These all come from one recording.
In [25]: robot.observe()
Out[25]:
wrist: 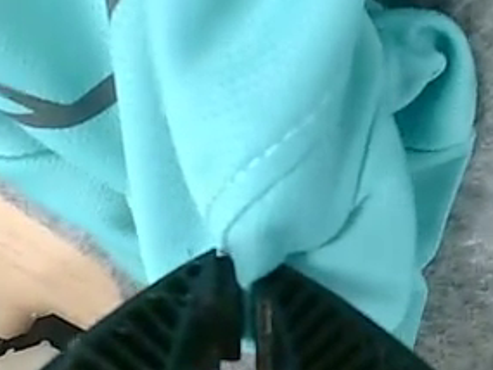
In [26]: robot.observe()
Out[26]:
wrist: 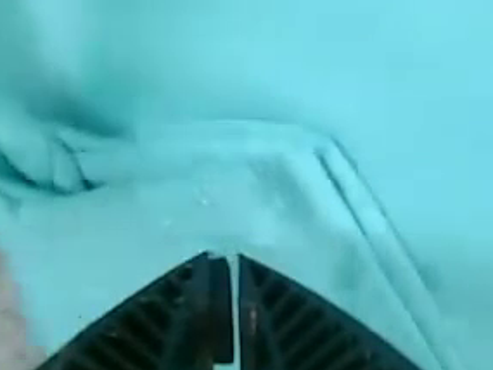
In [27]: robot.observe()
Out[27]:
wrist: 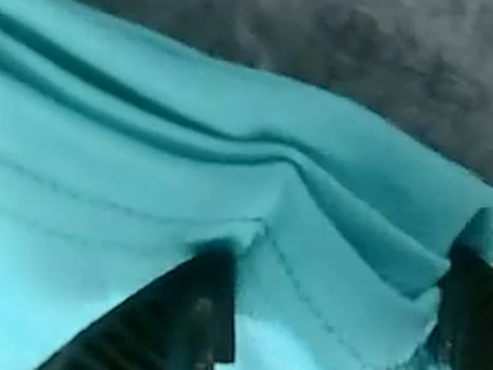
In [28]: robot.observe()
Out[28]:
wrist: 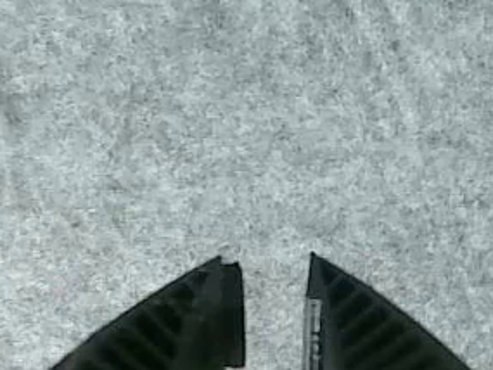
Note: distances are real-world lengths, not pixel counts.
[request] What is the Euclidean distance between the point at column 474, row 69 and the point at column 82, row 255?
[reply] Around 11.7 centimeters
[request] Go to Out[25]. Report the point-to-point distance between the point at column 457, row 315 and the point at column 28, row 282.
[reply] Around 12.0 centimeters
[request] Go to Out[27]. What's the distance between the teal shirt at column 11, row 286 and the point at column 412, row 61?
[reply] Around 7.9 centimeters
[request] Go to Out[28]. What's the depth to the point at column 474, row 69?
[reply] Around 18.5 centimeters
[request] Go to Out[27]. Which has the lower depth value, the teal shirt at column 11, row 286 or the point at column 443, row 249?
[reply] The point at column 443, row 249
